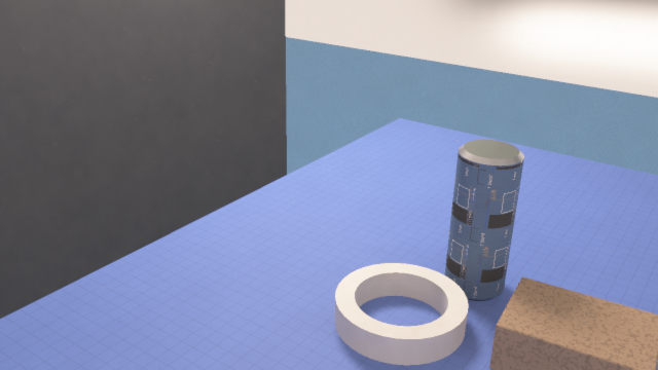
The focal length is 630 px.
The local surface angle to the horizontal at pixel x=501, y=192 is 90°.
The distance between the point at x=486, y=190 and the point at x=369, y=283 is 12.7 centimetres.
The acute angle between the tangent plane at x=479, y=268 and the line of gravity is 0°.
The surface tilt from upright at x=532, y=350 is 0°.
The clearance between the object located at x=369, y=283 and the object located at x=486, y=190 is 1.0 centimetres.
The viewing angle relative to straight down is 66°.
